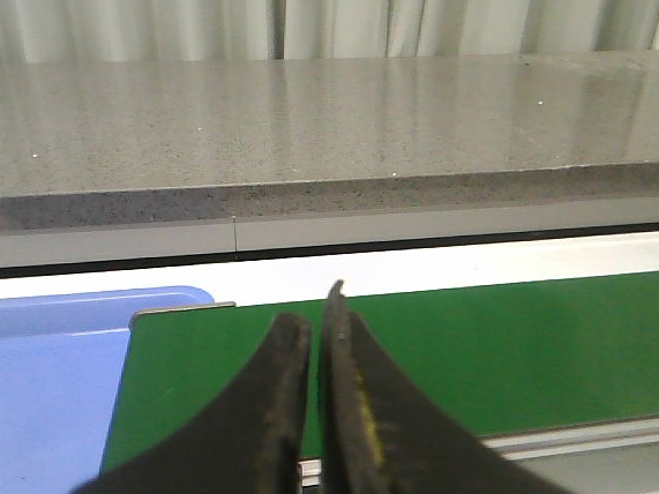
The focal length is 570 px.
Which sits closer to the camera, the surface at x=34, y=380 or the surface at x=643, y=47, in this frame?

the surface at x=34, y=380

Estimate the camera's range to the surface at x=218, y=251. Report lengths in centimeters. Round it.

about 63 cm

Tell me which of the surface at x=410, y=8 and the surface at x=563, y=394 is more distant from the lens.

the surface at x=410, y=8

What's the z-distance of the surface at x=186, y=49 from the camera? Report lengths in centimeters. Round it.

about 99 cm

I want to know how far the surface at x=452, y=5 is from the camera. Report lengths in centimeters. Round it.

about 107 cm

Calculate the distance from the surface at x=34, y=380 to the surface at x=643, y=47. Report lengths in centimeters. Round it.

about 125 cm

